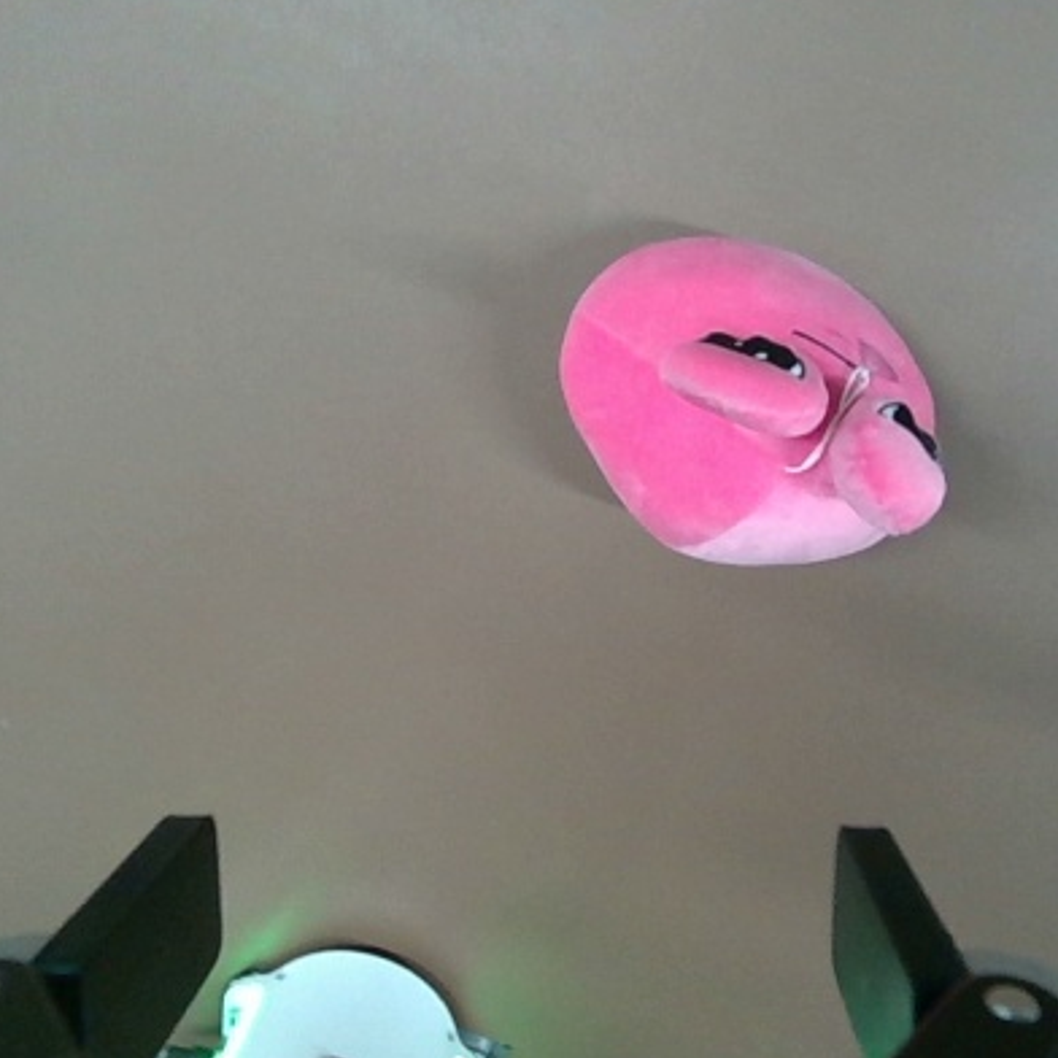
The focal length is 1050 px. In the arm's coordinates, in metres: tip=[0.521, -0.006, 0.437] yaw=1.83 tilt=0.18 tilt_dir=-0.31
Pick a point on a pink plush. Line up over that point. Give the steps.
Pink plush: at (751, 403)
Spot straight below the gripper: (638, 466)
Error right in the picture ≈ 0.046 m
Error up in the picture ≈ 0.041 m
Picture right, in the arm's axes = (cos(yaw), sin(yaw)) = (cos(1.83), sin(1.83)) = (-0.256, 0.967)
Picture up, in the arm's axes = (-sin(yaw), cos(yaw)) = (-0.967, -0.256)
Move = error right * picture right + error up * picture up = 0.046 * (-0.256, 0.967) + 0.041 * (-0.967, -0.256) = (-0.051, 0.034) m
Goal = tip + move = (0.521, -0.006) + (-0.051, 0.034) = (0.470, 0.028) m
Distance to move = sqrt((-0.051)^2 + 0.034^2) = 0.061 m
Lined up before the move (within 0.02 m)? 0.061 >= 0.02, so no
